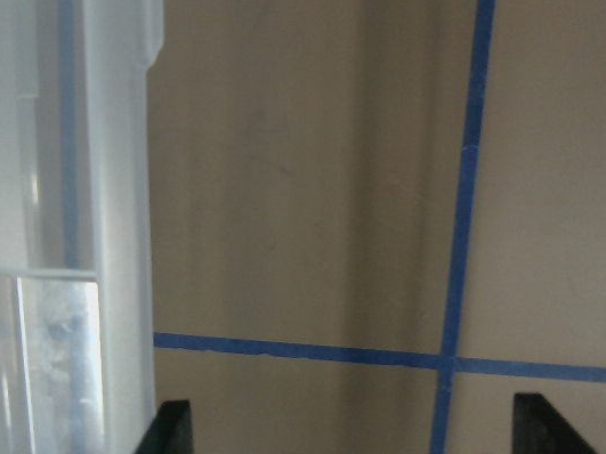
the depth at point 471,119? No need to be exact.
30 centimetres
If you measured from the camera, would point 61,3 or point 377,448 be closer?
point 61,3
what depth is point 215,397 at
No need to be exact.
35 centimetres
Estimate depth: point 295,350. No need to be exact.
34 centimetres
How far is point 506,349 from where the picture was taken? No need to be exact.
33 centimetres
